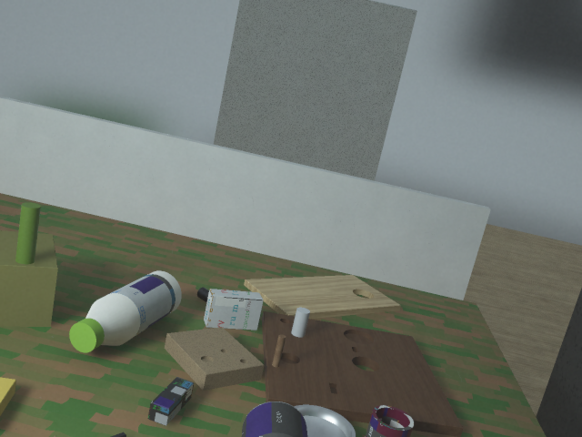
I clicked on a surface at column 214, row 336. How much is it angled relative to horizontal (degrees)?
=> 0 degrees.
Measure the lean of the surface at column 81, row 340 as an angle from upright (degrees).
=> 0 degrees.
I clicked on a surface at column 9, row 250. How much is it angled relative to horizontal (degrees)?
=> 0 degrees.
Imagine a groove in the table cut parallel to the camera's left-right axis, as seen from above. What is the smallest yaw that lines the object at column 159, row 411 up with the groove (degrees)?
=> 74 degrees.
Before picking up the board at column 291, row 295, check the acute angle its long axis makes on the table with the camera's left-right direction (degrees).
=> 34 degrees.
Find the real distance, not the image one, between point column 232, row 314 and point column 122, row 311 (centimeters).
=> 14.9 cm.
